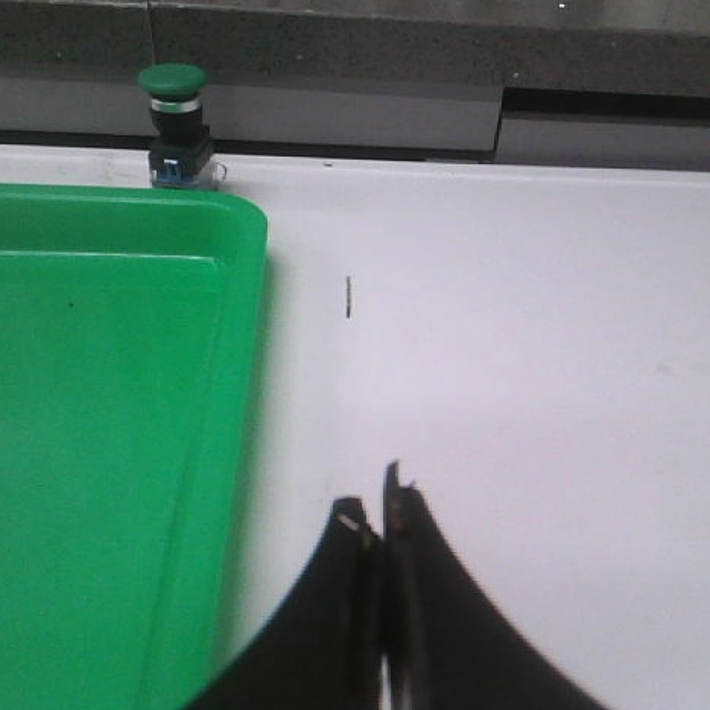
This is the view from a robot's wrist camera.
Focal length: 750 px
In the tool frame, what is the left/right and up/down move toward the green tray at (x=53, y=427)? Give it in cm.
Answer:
Left: 12.6 centimetres, down: 6.2 centimetres.
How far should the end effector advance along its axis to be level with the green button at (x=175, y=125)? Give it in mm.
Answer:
330 millimetres.
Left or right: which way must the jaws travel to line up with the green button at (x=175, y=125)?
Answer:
Left.
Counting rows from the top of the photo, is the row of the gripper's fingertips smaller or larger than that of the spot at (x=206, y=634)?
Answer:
Smaller.
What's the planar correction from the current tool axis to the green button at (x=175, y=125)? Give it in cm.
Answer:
Left: 11.0 centimetres, up: 4.0 centimetres.
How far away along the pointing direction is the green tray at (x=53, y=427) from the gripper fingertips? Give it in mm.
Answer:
165 millimetres.
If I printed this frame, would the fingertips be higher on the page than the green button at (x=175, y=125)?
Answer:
No.
